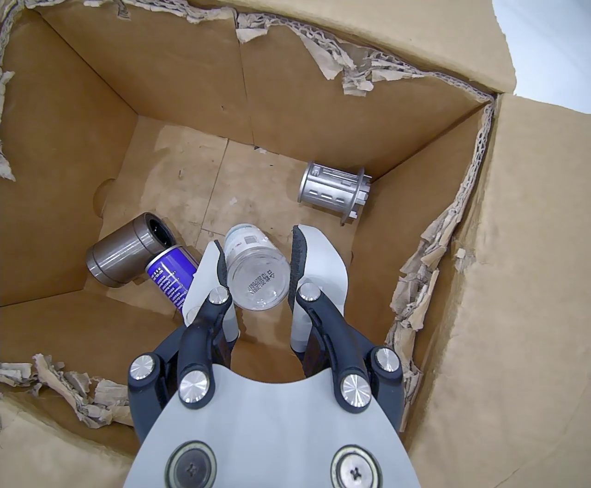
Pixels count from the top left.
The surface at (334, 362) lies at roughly 64 mm from the camera.
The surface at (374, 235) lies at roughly 205 mm from the camera.
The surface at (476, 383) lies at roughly 101 mm from the camera.
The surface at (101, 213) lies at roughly 258 mm from the camera.
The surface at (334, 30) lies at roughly 105 mm from the camera.
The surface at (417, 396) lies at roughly 107 mm from the camera.
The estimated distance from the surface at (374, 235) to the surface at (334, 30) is 156 mm.
